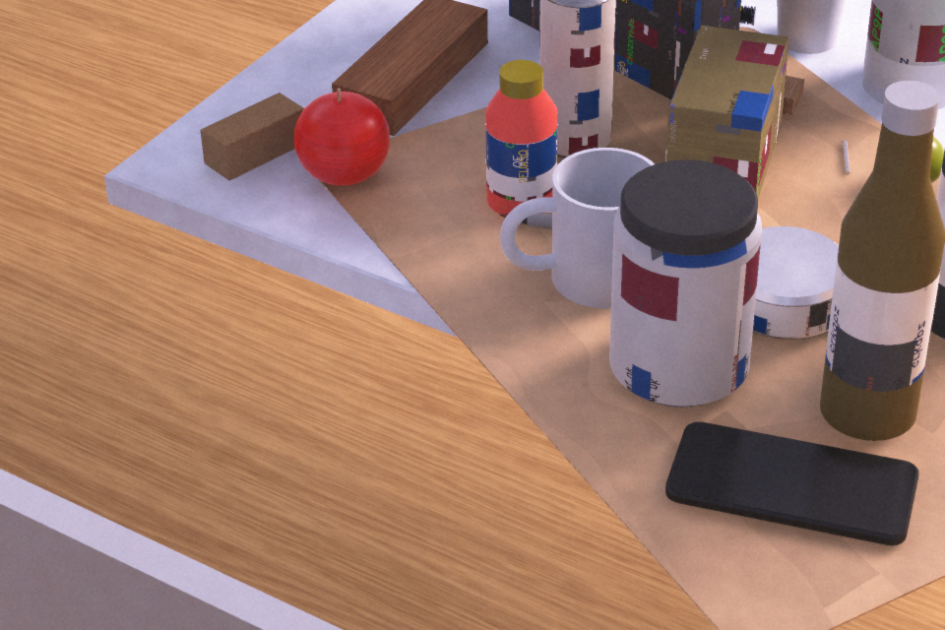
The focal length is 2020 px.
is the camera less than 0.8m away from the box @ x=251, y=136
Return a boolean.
false

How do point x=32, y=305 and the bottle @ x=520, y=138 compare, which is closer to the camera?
The bottle @ x=520, y=138 is closer to the camera.

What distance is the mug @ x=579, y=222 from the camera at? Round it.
1.3m from the camera.

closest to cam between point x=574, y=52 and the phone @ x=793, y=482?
That would be the phone @ x=793, y=482.

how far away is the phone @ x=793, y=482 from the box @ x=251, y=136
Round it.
Roughly 0.5m in a straight line.

